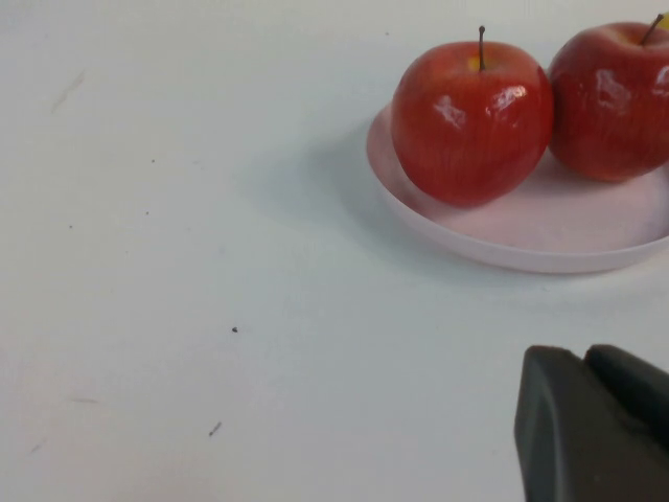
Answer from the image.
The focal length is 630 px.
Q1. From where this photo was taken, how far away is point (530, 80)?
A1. about 11.8 inches

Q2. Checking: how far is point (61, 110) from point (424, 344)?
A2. about 12.8 inches

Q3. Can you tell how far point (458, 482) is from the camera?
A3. about 9.0 inches

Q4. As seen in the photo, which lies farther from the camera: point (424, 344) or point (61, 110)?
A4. point (61, 110)

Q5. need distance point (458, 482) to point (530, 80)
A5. about 7.3 inches

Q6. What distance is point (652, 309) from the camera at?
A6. about 11.1 inches

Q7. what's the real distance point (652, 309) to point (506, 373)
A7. about 3.1 inches

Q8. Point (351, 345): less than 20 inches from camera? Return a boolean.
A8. true

